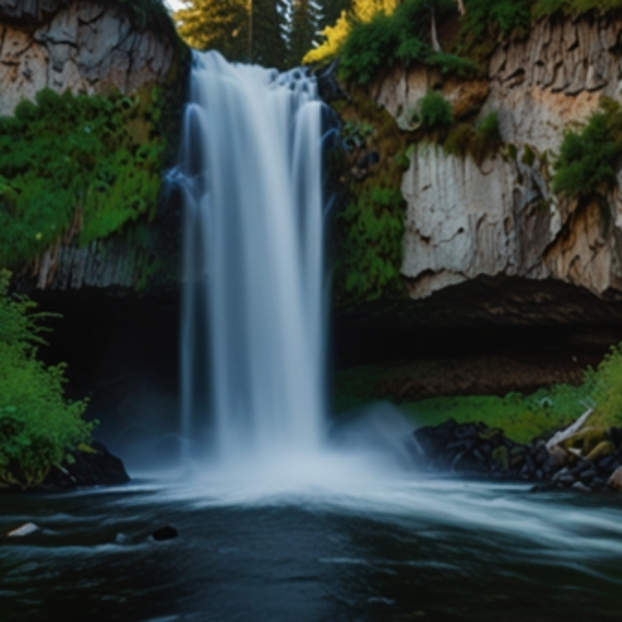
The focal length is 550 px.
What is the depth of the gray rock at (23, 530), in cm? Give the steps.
Endpoints: (7, 536), (38, 525)
True size ≈ 29.5 cm
Size in pixels = √((38 − 7)² + (536 − 525)²) = 33 px
Distance from the camera = focal length × true size / size in pixels = 550 × 29.5 / 33 = 491.7 cm
